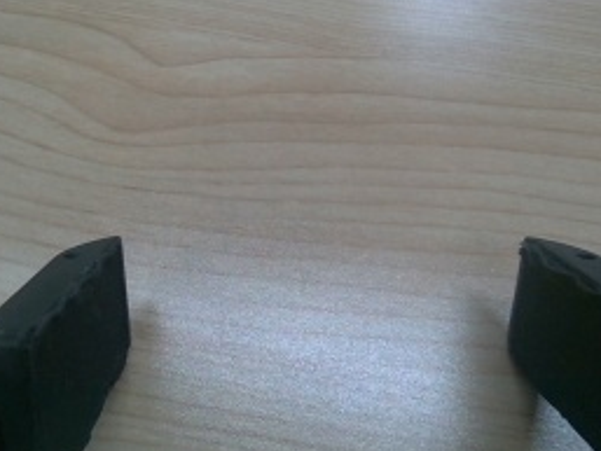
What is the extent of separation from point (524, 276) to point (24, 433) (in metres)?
0.079

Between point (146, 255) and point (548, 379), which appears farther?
point (146, 255)

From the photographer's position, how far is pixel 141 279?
0.368ft

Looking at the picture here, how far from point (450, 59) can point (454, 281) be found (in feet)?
0.226

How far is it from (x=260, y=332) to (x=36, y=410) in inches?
2.13

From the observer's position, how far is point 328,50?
14.8cm

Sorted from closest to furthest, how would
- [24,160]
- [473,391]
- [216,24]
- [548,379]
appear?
[548,379] < [473,391] < [24,160] < [216,24]

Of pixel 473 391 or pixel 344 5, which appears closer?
pixel 473 391

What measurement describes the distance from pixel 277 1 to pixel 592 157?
0.100m

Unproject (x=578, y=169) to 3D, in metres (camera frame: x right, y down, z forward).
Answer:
(0.070, -0.014, 0.132)

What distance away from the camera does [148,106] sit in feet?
0.446

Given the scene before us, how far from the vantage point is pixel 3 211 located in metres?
0.119

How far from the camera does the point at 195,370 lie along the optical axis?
10.3cm

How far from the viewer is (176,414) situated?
0.324ft

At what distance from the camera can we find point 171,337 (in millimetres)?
106

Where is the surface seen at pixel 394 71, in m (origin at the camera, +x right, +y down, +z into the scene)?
(0.026, -0.043, 0.145)

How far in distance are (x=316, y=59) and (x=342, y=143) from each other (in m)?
0.031

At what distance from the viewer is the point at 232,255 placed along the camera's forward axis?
116mm

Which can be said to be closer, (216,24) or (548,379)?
(548,379)

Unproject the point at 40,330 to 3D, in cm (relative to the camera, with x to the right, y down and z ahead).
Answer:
(-3.2, 1.3, 6.0)

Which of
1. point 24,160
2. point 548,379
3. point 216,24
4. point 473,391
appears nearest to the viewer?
point 548,379

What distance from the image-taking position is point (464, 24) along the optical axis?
15.6 cm

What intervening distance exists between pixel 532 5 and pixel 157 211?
0.425 feet
